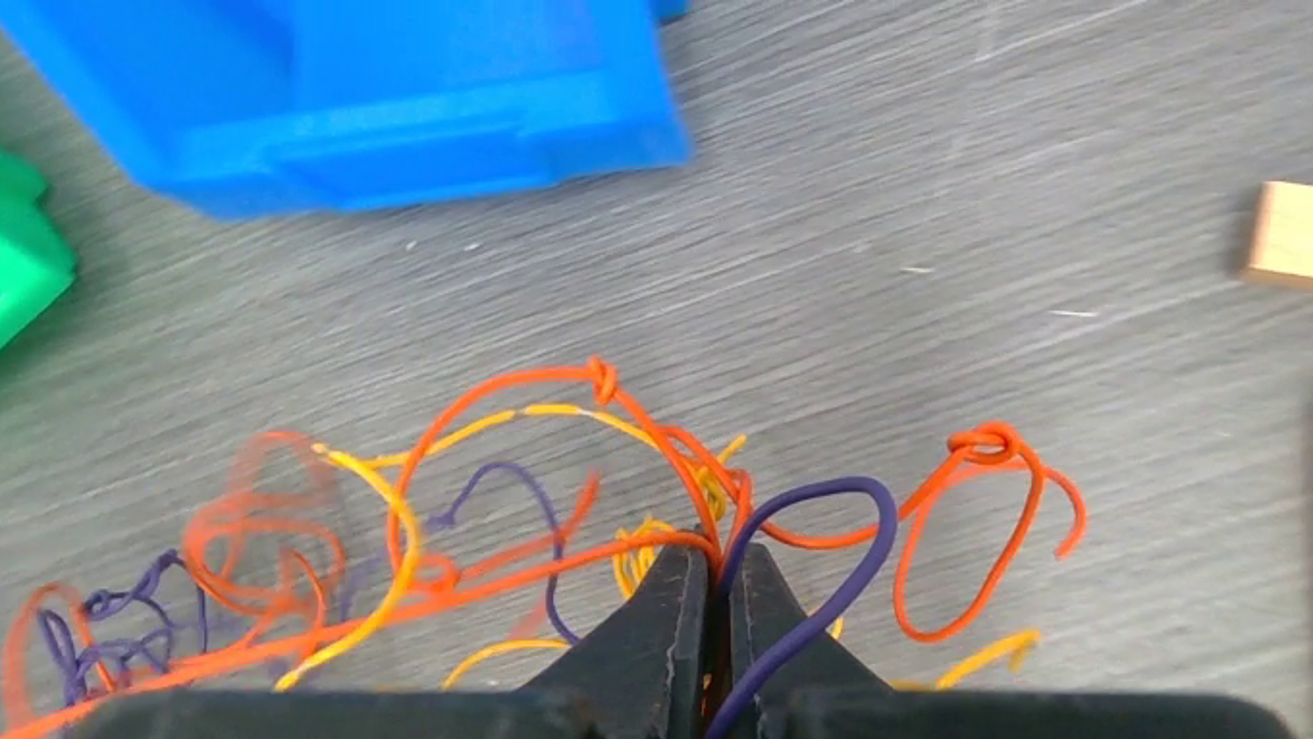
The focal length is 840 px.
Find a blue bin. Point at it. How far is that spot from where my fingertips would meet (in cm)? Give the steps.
Where the fingertips would meet: at (718, 560), depth ≈ 14.9 cm
Blue bin: at (205, 116), depth ≈ 23.9 cm
Ahead = object depth - fingertip depth = 23.9 - 14.9 = 9.0 cm
Right of the fingertips ≈ -15.1 cm
Down from the fingertips ≈ -11.8 cm
Distance = √(ahead² + right² + down²) = √(9.0² + (-15.1)² + (-11.8)²) = 21.2 cm
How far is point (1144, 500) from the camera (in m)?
0.240
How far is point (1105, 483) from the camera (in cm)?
24.2
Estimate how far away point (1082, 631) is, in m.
0.240
